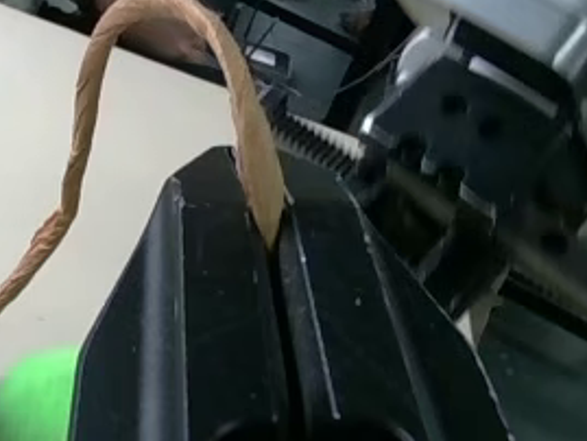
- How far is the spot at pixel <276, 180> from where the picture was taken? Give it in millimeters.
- Roughly 79 millimeters.
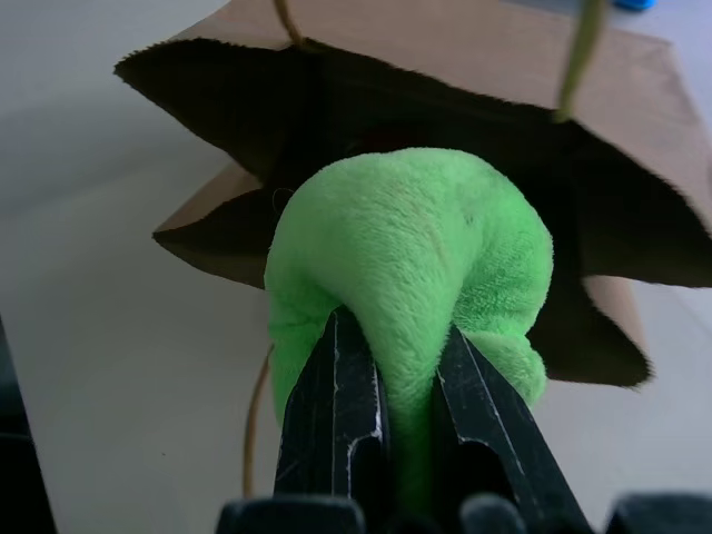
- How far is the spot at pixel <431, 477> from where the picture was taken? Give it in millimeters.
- Roughly 66 millimeters.
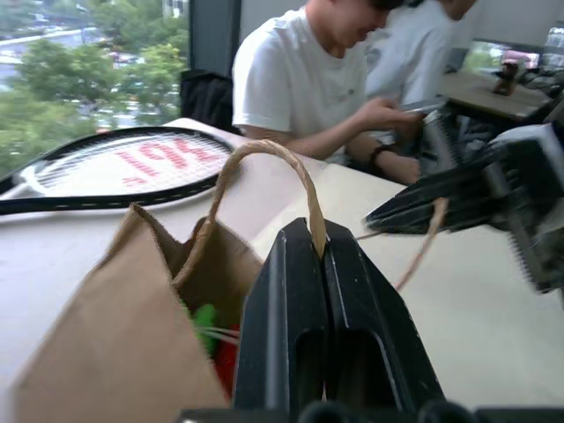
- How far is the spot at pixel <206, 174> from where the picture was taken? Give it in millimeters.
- Roughly 567 millimeters.
